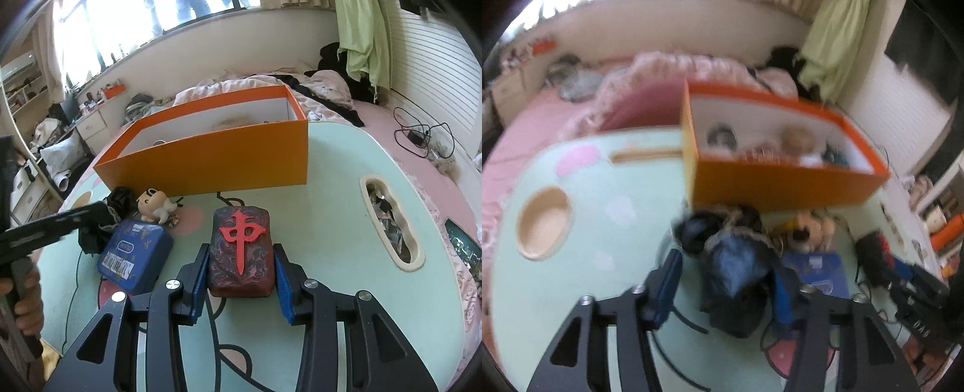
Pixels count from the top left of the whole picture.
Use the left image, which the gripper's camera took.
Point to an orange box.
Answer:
[210, 162]

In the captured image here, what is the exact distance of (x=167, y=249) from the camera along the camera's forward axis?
0.455 feet

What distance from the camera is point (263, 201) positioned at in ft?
0.526

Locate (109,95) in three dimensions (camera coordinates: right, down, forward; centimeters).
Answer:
(-106.1, -85.0, 103.0)

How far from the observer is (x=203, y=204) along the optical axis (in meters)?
0.173

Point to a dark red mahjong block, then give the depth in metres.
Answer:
(241, 235), 0.104 metres

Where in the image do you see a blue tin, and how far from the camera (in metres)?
(135, 256), 0.119 metres

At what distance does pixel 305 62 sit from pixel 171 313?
145.4cm

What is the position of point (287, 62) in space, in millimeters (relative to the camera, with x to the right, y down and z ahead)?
(333, -970, 1001)

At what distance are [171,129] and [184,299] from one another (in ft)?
0.795

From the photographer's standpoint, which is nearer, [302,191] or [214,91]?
[302,191]

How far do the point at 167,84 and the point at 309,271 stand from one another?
1579 millimetres

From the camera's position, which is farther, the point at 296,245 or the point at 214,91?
the point at 214,91

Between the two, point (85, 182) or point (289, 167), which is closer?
point (289, 167)

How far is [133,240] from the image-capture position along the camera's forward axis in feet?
0.429

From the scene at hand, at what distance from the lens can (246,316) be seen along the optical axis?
3.86 inches

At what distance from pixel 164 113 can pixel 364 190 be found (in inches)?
10.58

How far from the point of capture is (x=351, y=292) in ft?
0.298

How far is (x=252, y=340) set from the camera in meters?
0.087

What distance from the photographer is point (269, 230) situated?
0.109m
